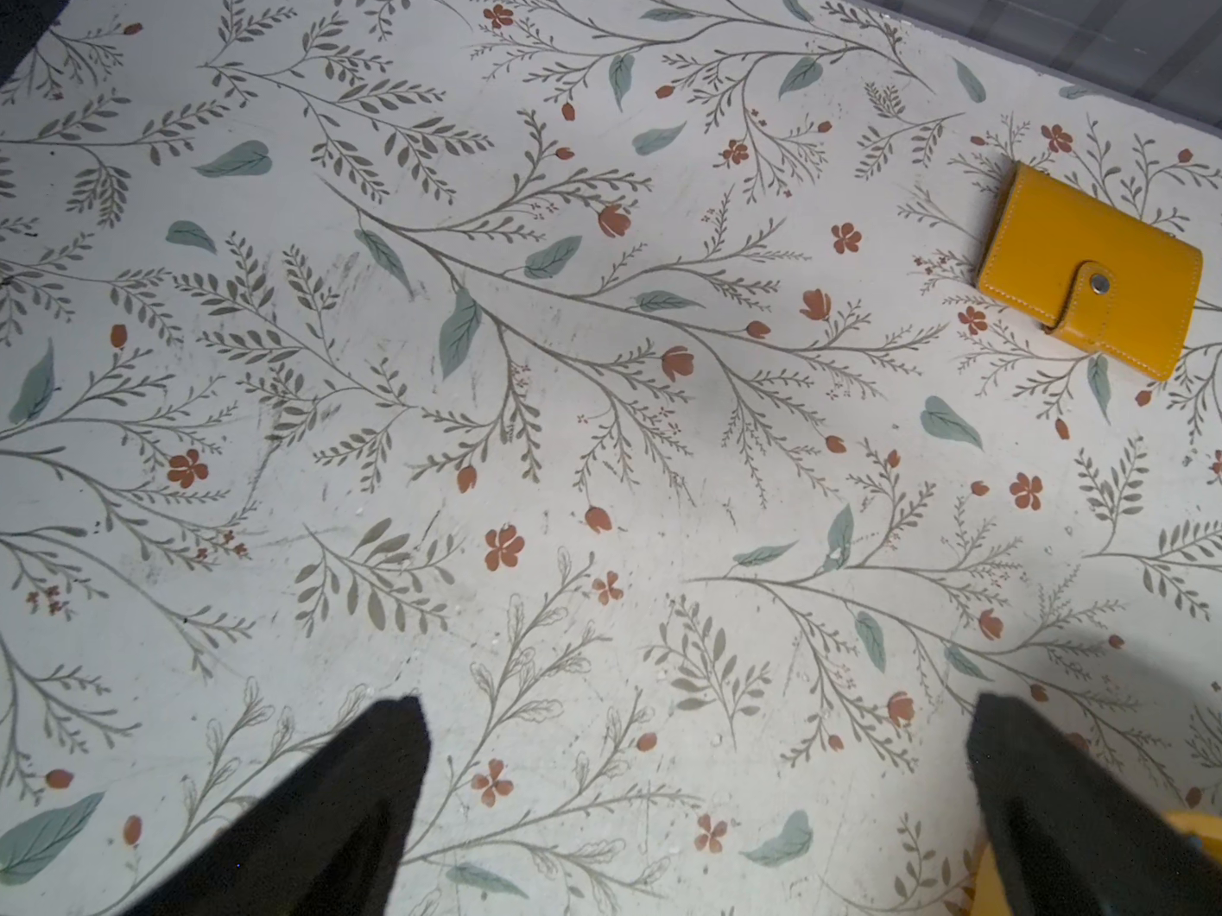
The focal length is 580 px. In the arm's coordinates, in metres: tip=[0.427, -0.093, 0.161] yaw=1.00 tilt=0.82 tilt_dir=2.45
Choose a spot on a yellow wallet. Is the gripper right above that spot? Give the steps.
Yellow wallet: pixel (1079, 262)
Going straight down, the gripper lands at: (641, 660)
Offset right in the image ≈ 0.211 m
Offset up in the image ≈ 0.170 m
Image right, in the arm's axes = (cos(yaw), sin(yaw)) = (cos(1.00), sin(1.00)) = (0.540, 0.841)
Image up, in the arm's axes = (-sin(yaw), cos(yaw)) = (-0.841, 0.540)
Move = offset right × image right + offset up × image up = 0.211 × (0.540, 0.841) + 0.170 × (-0.841, 0.540) = (-0.029, 0.269) m
Goal = tip + move = (0.427, -0.093) + (-0.029, 0.269) = (0.398, 0.176) m
Distance to move = √((-0.029)² + 0.269²) = 0.271 m
Lined up (within 0.02 m)? 0.271 ≥ 0.02, so no
